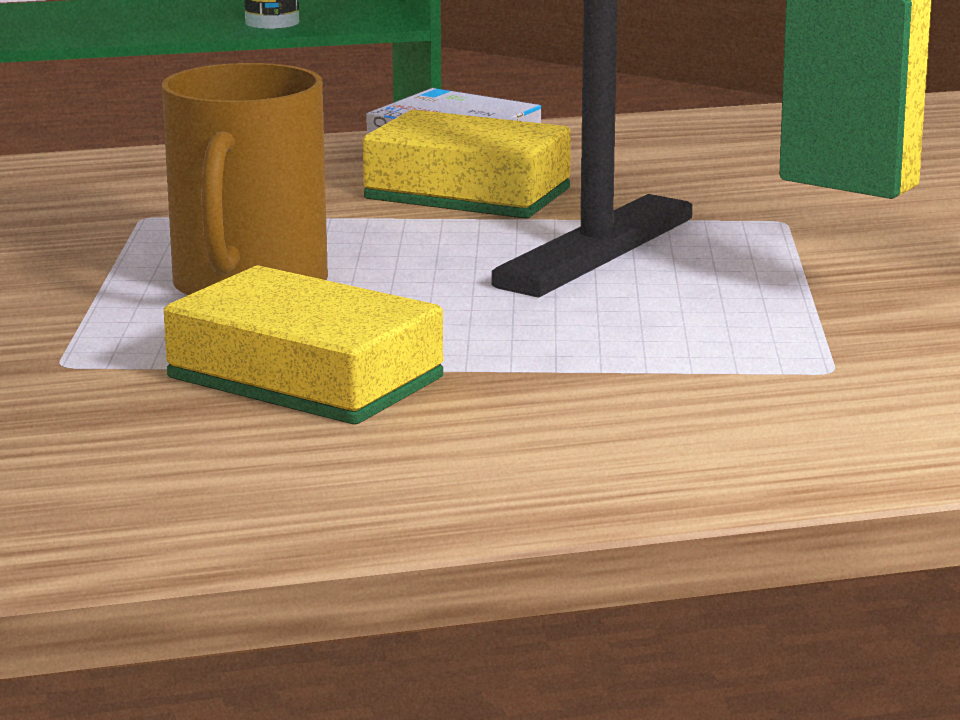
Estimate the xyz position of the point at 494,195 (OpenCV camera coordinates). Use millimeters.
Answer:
(8, -94, 1279)

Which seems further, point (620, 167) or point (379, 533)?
point (620, 167)

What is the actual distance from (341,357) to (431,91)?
0.48m

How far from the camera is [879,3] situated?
105.1cm

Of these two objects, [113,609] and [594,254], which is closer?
[113,609]

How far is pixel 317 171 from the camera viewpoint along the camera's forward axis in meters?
1.15

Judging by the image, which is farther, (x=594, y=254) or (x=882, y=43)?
(x=594, y=254)

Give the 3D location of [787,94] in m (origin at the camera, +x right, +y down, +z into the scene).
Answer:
(0.150, -0.130, 1.094)

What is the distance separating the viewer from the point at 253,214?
1.13 metres

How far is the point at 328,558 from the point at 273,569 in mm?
23

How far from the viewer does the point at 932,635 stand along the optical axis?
2462 millimetres

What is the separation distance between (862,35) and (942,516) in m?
0.26

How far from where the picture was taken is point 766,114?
1.49 m

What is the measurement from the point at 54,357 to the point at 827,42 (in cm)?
40.1

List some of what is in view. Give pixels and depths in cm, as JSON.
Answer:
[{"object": "mug", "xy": [244, 172], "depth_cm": 111.9}]

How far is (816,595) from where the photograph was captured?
2552 mm

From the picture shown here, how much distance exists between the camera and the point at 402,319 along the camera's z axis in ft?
3.34

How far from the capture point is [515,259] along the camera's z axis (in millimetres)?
1171
